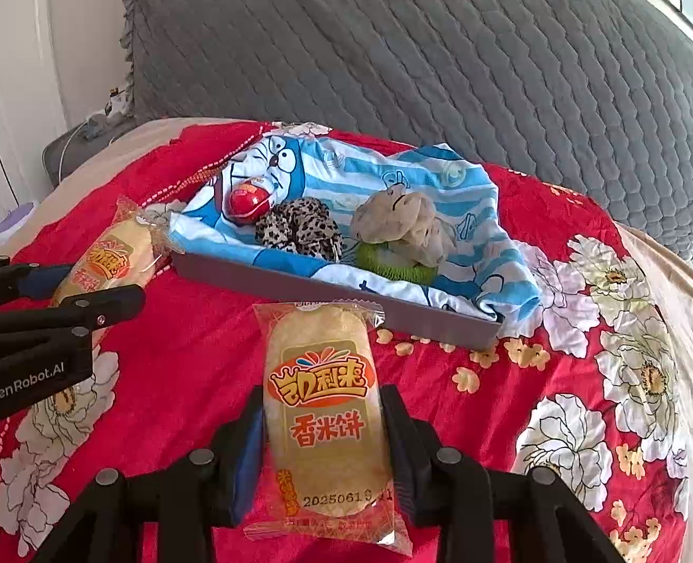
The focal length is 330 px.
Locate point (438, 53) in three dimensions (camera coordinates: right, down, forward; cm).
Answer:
(17.2, -41.4, 46.6)

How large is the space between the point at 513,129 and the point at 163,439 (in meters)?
0.681

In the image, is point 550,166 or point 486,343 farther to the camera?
point 550,166

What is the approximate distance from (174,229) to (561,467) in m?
0.367

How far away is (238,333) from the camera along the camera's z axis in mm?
247

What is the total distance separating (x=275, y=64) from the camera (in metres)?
0.535

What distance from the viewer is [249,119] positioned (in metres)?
0.611

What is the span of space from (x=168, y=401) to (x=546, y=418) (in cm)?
27.9

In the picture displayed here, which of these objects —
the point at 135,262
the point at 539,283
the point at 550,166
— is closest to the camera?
the point at 135,262

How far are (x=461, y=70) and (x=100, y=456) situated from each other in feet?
2.339

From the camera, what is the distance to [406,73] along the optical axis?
1.642ft

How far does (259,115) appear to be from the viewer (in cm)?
60.4

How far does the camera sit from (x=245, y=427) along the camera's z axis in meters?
0.082

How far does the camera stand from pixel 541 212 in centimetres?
39.0

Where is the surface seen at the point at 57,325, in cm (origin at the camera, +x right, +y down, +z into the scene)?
(-10.8, 1.4, 8.6)

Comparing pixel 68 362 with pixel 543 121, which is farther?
pixel 543 121

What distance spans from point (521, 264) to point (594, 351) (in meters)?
0.127

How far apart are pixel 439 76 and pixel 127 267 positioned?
0.583 meters

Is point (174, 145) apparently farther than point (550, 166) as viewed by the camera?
No

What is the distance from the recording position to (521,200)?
0.406 metres

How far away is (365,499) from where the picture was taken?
78mm

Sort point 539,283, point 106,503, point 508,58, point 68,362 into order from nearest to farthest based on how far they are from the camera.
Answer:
point 106,503, point 68,362, point 539,283, point 508,58

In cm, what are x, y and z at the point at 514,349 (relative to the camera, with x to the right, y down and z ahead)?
(13.7, 5.3, 23.6)
